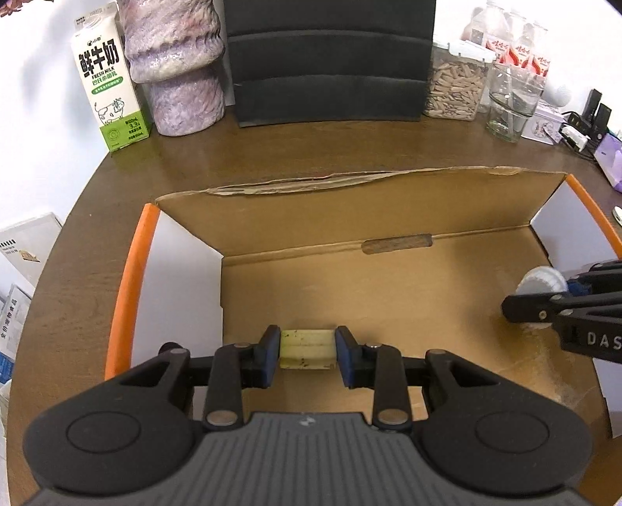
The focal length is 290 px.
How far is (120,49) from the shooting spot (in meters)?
0.256

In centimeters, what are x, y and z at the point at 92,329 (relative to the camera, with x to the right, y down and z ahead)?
(-17.8, 6.1, 18.3)

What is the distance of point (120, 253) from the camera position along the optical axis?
0.231 metres

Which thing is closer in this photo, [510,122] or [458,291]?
[458,291]

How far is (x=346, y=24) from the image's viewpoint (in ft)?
0.879

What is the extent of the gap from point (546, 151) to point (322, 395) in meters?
0.508

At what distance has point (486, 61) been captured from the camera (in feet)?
0.957

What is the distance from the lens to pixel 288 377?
0.163 meters

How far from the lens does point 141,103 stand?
0.336m

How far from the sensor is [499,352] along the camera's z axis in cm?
16.3

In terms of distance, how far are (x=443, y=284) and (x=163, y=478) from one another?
0.679 feet

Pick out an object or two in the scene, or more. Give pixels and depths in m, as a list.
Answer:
- cardboard box (388,287): 0.199 m
- yellowish block (306,348): 0.148 m

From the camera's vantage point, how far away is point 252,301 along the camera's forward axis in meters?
0.194

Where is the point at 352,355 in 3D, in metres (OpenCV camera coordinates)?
(0.016, 0.039, 0.107)

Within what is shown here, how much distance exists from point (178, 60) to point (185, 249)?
26.2 centimetres

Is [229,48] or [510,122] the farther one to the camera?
[510,122]

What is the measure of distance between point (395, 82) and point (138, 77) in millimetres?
334

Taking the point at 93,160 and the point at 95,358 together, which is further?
the point at 93,160
